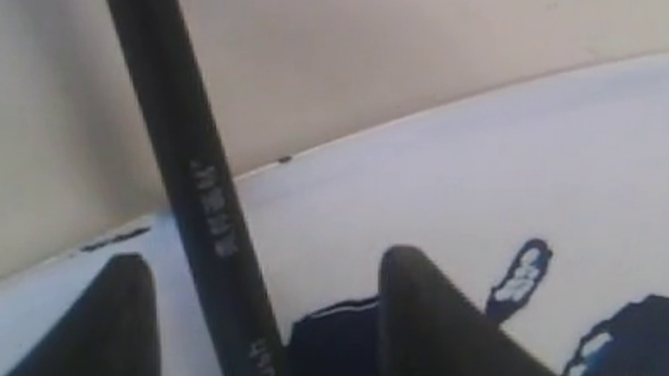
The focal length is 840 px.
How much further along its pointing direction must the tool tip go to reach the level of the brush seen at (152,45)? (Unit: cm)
2.1

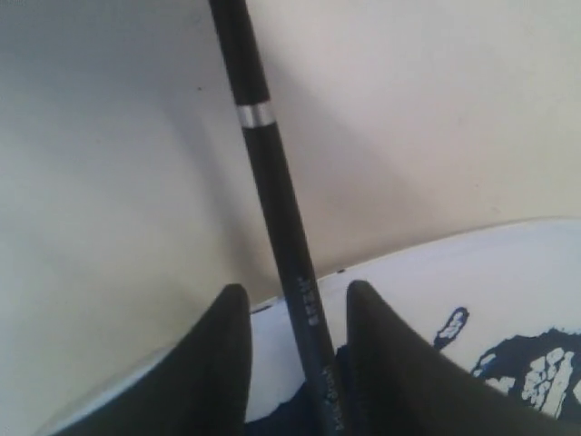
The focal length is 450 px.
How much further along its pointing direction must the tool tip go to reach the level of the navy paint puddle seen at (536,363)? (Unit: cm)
5.7

